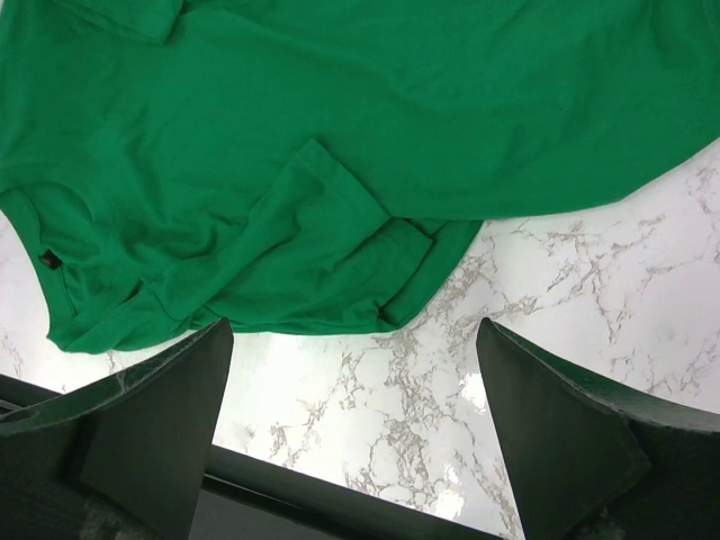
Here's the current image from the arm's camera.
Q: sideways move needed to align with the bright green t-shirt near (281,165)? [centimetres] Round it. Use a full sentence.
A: The lateral shift required before the jaws line up with the bright green t-shirt is 6 cm left.
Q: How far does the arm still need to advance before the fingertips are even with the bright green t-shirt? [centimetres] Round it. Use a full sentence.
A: Depth-wise, along the approach, the bright green t-shirt lies in front of the fingers by 21 cm.
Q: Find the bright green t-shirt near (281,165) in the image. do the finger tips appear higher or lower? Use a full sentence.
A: In the image, the finger tips appear lower than the bright green t-shirt near (281,165).
